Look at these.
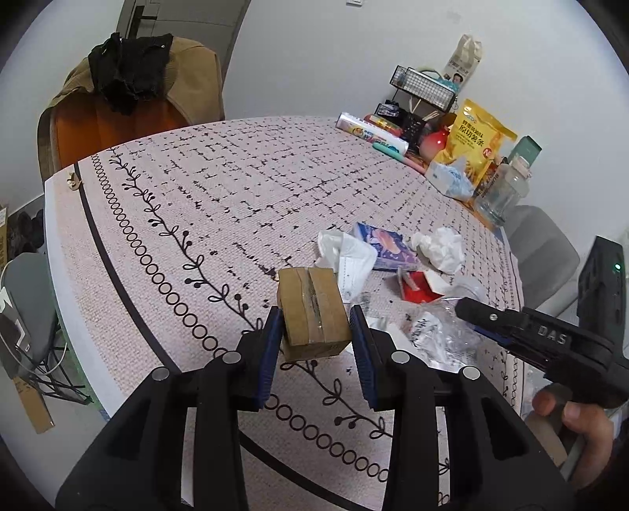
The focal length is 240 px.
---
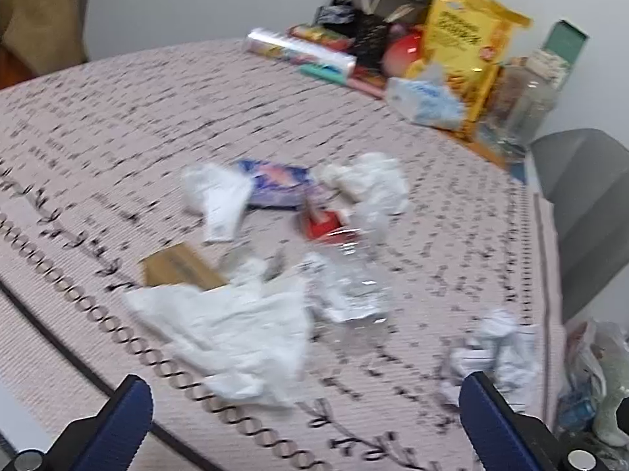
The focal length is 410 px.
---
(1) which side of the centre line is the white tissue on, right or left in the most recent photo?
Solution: left
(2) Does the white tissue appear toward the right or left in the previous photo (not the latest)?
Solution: right
